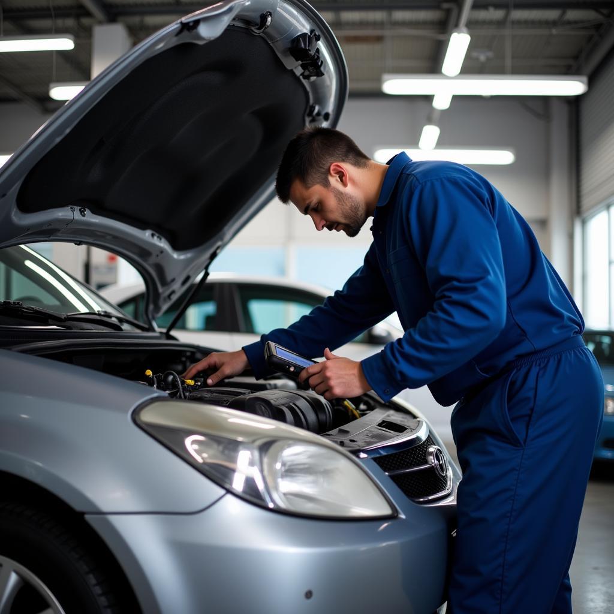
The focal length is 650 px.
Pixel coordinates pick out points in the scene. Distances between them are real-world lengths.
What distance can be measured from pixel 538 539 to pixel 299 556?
1.91 ft

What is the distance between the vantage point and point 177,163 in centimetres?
223

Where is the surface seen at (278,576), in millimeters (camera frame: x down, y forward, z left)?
(458, 1108, 48)

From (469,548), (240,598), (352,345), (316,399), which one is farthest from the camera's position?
(352,345)

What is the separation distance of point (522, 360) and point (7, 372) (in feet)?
3.65

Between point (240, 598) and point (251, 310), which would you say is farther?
point (251, 310)

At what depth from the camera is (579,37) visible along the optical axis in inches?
380

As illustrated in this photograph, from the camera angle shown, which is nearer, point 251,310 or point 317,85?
point 317,85

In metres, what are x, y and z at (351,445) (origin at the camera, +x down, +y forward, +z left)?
(0.32, 1.50, -0.10)

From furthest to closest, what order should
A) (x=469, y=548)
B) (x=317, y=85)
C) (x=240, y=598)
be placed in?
(x=317, y=85), (x=469, y=548), (x=240, y=598)

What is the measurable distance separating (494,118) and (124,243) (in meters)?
10.4

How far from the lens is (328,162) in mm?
1641

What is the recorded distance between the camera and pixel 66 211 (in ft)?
6.79

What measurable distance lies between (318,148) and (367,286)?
22.4 inches

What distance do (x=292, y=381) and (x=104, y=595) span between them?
1.96 m

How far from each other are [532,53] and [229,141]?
932 centimetres

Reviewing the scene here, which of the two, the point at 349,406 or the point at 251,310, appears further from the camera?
the point at 251,310

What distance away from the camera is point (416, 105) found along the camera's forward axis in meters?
11.6

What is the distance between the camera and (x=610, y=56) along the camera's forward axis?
9453mm

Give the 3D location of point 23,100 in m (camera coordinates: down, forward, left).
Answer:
(-3.74, 11.80, 5.13)

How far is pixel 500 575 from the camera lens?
4.56ft

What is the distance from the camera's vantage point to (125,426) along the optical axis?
120 cm

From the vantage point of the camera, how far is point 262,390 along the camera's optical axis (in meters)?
2.32
